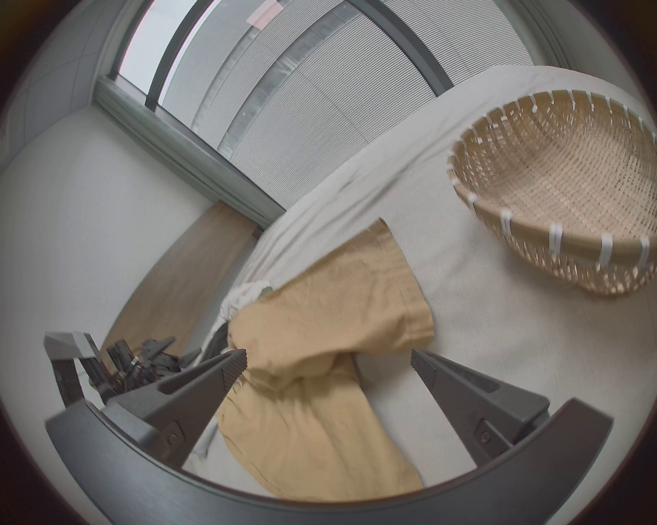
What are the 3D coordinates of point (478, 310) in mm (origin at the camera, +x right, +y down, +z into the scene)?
(128, 41, 121)

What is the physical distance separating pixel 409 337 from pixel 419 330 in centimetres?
1.1

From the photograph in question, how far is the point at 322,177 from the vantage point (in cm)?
116.8

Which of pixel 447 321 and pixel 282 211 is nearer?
pixel 447 321

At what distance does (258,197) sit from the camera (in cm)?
124.0

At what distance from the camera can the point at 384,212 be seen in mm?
323

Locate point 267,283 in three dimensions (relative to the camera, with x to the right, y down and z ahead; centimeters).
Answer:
(-20.2, 6.6, 56.7)

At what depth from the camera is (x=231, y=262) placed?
113.1 cm

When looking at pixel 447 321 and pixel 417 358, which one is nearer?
pixel 417 358

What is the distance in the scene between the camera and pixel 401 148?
1.499ft

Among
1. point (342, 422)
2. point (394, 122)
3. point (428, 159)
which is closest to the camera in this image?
point (342, 422)

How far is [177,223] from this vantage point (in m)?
1.006

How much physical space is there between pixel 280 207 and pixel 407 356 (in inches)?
53.76

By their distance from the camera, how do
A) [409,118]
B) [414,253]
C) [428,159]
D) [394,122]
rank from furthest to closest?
[394,122] → [409,118] → [428,159] → [414,253]

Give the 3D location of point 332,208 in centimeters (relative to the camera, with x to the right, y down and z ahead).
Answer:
(1.4, -17.0, 54.3)

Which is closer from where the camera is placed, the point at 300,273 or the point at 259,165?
the point at 300,273

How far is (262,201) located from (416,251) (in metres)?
1.294

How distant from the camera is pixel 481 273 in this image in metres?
0.135

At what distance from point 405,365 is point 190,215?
5.054ft

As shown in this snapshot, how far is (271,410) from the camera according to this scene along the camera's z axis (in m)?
0.225

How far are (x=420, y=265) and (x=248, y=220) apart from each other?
4.787 feet

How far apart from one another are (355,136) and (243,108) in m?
0.774

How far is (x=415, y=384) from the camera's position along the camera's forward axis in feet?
0.416
